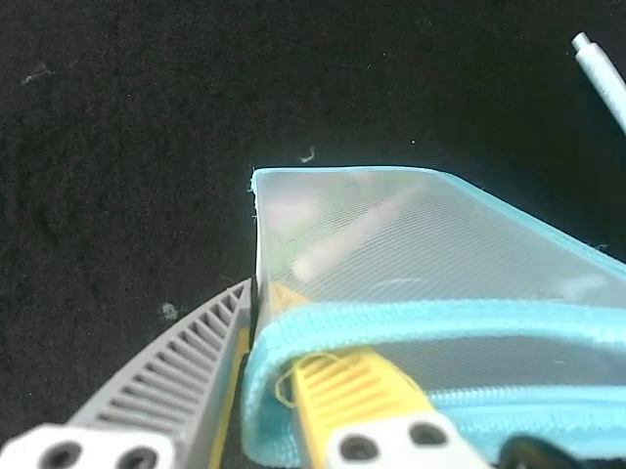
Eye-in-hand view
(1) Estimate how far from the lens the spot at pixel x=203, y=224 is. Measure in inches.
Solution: 11.1 inches
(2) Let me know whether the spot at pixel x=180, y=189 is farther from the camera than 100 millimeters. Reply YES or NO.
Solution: YES
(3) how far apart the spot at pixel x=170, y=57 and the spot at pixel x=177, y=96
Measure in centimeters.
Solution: 2.7 centimeters
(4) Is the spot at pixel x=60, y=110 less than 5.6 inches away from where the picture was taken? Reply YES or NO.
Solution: NO
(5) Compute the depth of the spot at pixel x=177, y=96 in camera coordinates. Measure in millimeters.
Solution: 291 millimeters
